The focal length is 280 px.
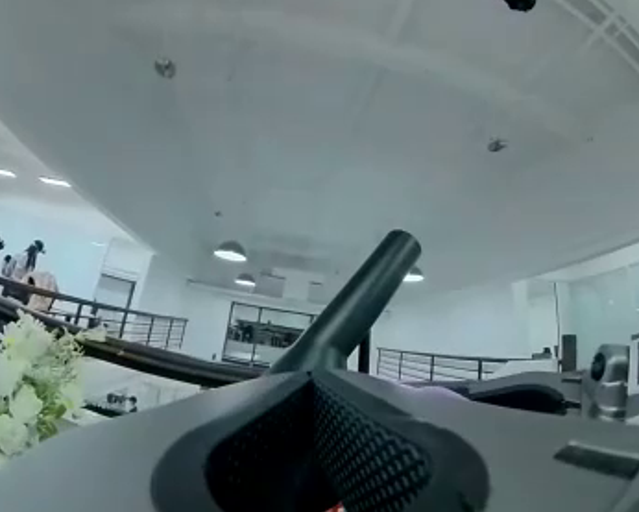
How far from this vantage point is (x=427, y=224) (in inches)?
185.31

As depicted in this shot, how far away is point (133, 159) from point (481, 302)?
20.607ft

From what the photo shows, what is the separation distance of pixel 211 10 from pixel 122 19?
92.7 cm

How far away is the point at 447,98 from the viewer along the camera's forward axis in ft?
8.069

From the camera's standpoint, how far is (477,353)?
191.69 inches

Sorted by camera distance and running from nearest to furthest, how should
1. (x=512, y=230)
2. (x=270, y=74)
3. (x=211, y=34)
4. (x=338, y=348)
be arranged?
(x=338, y=348), (x=211, y=34), (x=270, y=74), (x=512, y=230)

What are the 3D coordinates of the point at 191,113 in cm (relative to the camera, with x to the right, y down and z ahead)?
(-155.2, -169.9, 291.7)

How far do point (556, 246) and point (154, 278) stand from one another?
6.979 metres

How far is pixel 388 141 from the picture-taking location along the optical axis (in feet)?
10.355

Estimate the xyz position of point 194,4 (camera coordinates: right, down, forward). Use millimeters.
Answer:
(-1074, -2141, 1722)

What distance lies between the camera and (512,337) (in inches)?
166.58

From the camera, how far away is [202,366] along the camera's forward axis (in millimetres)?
768

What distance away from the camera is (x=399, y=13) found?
1753 mm

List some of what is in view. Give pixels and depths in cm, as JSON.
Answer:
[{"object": "lamp", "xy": [359, 292], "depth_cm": 25.2}]

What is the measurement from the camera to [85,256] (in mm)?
4442

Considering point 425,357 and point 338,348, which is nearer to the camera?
point 338,348

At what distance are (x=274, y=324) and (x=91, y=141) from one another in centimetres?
593.3

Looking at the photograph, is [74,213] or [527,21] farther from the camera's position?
[74,213]
